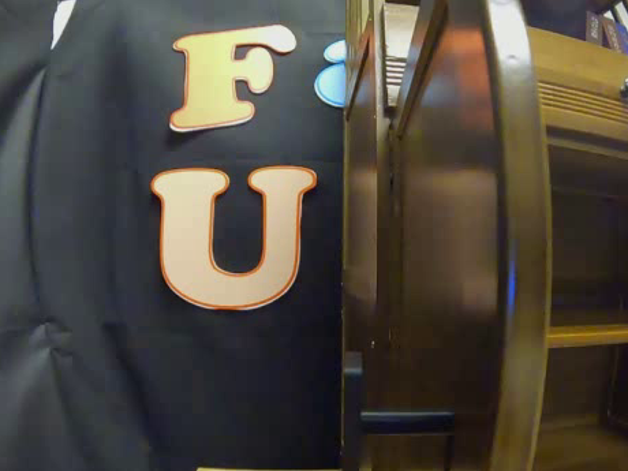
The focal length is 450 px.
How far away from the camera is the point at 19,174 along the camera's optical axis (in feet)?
2.387

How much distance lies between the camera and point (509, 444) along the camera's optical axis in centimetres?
9.7

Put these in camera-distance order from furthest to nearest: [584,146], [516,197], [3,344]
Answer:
[3,344] → [584,146] → [516,197]

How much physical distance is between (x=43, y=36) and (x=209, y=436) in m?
1.129

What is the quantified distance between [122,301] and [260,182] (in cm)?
38.8

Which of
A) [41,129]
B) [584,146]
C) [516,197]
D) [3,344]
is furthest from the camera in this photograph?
[41,129]

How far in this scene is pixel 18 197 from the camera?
71.9 centimetres

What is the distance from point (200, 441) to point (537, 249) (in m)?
0.915

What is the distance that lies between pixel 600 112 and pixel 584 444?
625 millimetres

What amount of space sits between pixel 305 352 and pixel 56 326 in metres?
0.505

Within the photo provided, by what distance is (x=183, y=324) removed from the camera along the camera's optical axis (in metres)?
0.816

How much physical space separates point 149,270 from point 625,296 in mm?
934

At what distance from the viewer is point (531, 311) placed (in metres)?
0.104

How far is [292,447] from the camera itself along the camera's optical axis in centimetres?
81.6

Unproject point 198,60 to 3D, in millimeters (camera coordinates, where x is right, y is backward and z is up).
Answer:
(-255, -877, 446)

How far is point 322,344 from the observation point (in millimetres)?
814

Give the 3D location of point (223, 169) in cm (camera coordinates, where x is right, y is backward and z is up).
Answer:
(-17.7, -83.6, 14.9)

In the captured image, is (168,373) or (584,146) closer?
(584,146)

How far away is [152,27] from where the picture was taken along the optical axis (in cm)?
90.2

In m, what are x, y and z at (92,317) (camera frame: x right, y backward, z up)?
(-0.455, -0.794, -0.172)

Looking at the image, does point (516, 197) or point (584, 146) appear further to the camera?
point (584, 146)

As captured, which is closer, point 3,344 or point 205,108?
point 3,344

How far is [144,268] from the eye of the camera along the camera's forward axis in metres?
0.826
